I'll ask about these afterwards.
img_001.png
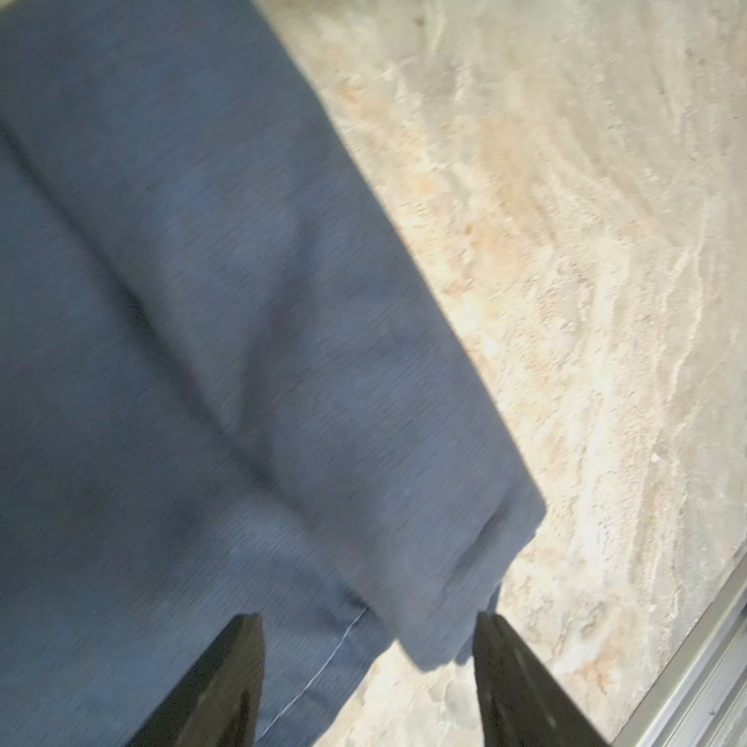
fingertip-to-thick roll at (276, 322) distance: 8 cm.
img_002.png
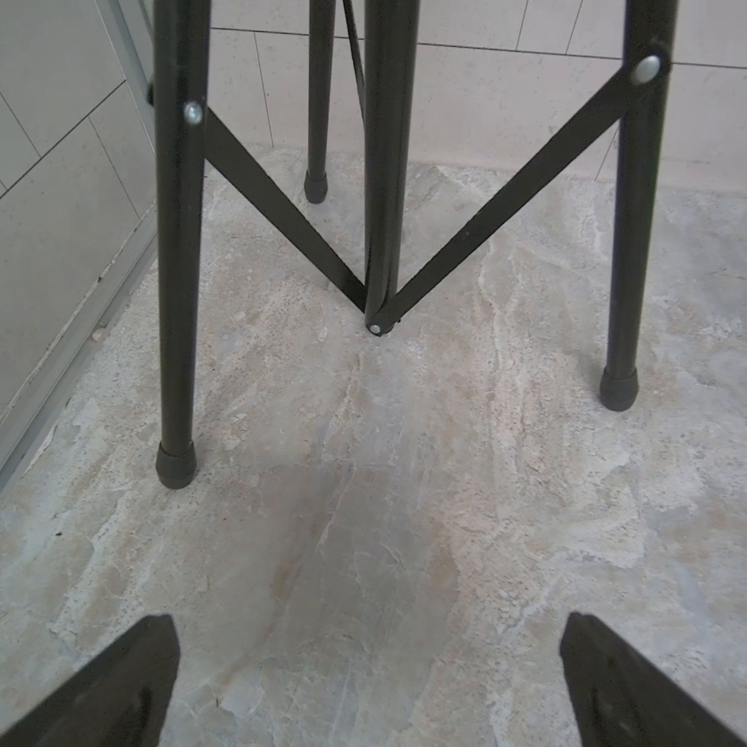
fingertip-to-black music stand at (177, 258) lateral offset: 7 cm left.
